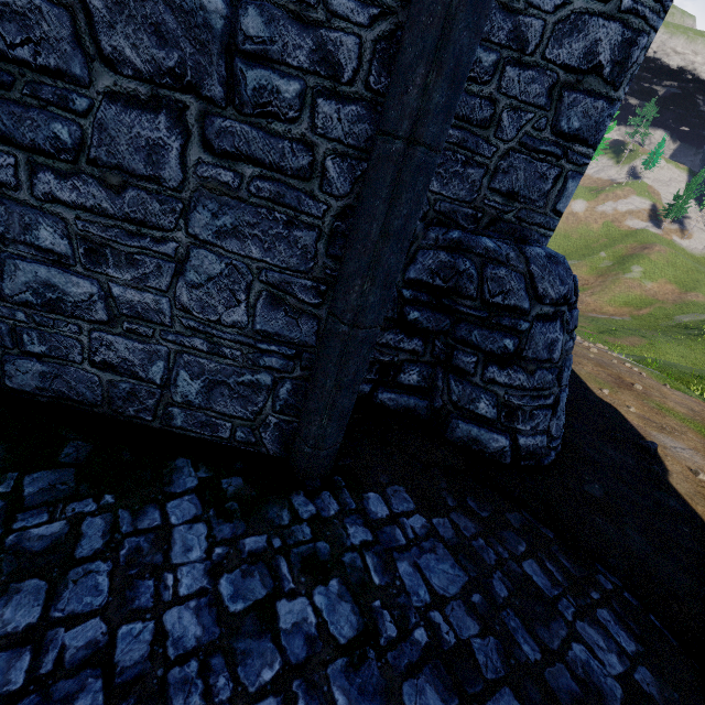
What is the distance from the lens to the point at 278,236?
2.80m

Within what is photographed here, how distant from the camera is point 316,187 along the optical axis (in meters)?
2.63

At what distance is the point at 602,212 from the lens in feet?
218

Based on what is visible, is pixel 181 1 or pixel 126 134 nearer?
pixel 181 1

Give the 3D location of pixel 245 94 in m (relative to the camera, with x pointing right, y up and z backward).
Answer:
(-0.73, 1.75, -2.39)

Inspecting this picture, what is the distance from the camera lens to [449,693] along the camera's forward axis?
8.09ft

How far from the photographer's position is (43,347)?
10.8 ft

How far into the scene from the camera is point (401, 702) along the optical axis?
2.35 metres

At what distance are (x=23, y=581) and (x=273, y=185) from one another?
322 cm

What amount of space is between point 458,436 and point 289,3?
474 cm

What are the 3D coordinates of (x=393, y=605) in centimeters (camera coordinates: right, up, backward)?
(34, -206, -288)

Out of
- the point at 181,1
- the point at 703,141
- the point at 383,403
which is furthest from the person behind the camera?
the point at 703,141

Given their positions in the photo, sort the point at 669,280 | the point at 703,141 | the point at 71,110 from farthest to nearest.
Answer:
1. the point at 703,141
2. the point at 669,280
3. the point at 71,110

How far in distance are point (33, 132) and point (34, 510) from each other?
282 cm

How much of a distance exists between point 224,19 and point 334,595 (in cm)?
414

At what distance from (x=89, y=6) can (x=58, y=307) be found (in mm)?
2214

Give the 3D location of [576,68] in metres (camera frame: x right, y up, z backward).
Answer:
(2.65, 3.35, -4.17)

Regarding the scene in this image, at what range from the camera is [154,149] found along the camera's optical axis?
2.55 metres

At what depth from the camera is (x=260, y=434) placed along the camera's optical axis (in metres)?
3.69

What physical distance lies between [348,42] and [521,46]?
3130mm

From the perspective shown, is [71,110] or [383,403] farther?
[383,403]

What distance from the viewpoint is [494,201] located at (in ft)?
15.8

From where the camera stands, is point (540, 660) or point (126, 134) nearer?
point (126, 134)
